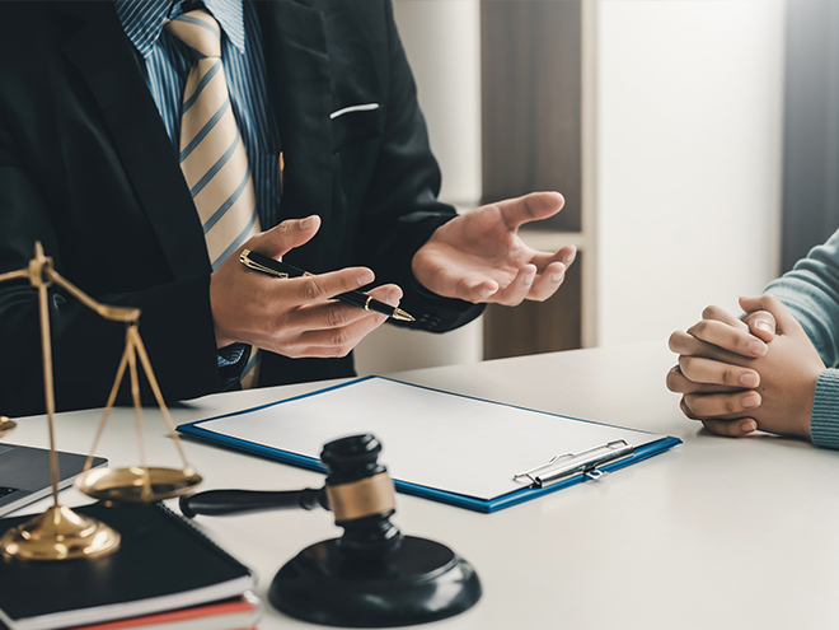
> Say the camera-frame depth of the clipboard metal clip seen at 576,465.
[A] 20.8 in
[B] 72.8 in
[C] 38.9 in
C
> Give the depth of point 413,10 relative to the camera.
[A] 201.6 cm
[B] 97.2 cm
A
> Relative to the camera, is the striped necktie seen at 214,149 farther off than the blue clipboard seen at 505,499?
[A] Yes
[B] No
A
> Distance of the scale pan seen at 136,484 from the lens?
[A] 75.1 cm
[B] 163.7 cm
A
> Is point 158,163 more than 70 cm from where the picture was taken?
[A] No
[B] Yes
B
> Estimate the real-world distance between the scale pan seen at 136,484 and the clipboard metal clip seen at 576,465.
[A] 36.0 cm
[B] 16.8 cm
A
